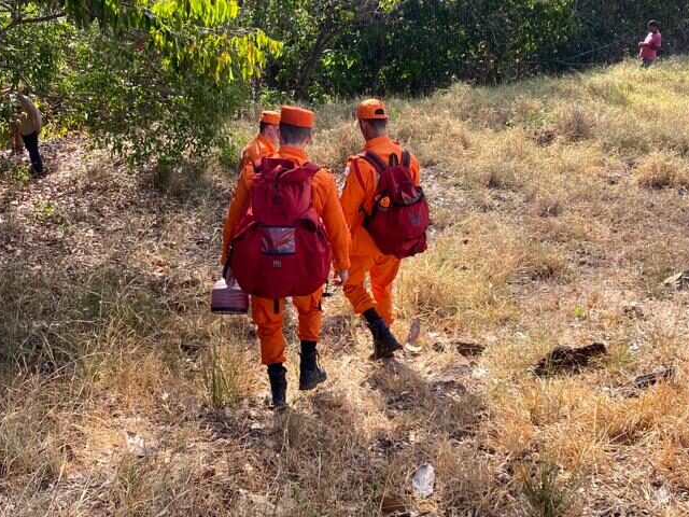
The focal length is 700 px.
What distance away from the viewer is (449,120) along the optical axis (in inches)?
357

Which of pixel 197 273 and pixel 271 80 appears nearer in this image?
pixel 197 273

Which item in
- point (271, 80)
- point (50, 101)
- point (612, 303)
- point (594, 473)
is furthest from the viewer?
point (271, 80)

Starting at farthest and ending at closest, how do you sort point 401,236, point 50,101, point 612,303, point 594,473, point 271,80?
point 271,80, point 50,101, point 612,303, point 401,236, point 594,473

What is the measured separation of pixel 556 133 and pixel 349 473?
21.5ft

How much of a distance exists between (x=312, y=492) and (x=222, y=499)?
1.25 ft

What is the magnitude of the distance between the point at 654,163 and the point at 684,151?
98 centimetres

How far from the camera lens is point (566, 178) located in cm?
711

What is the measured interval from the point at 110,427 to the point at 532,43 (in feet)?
45.6

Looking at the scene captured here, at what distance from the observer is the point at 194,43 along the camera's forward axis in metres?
4.57

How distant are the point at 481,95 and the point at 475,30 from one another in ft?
13.9

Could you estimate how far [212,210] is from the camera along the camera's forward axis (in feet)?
21.8

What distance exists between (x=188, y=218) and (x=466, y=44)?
10058 mm

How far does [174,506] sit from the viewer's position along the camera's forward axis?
282 cm

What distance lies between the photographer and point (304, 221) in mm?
3162

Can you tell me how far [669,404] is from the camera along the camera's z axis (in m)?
3.27

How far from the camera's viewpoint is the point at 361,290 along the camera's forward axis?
401cm

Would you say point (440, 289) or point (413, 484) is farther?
point (440, 289)

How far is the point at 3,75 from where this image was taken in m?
6.46

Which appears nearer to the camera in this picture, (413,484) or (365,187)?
(413,484)

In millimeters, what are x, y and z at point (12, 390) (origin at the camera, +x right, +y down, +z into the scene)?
(-1669, 664, 3578)

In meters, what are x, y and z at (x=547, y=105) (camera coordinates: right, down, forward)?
(2.88, -2.18, 9.84)

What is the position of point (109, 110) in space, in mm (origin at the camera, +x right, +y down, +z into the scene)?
(-2257, -1422, 6799)
